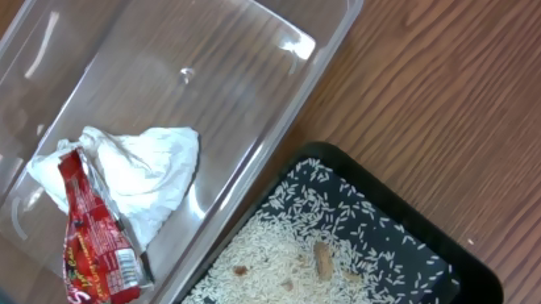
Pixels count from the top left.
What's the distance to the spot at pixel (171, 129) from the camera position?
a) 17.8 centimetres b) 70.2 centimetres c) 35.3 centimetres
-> c
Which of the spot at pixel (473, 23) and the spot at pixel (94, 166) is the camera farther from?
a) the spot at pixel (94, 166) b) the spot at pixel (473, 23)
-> b
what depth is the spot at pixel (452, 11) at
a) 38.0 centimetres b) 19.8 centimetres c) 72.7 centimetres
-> a
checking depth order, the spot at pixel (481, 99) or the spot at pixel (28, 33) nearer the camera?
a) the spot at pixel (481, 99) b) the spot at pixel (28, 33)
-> b
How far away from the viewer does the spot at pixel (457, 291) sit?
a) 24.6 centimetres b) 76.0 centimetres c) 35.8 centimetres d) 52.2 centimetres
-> c
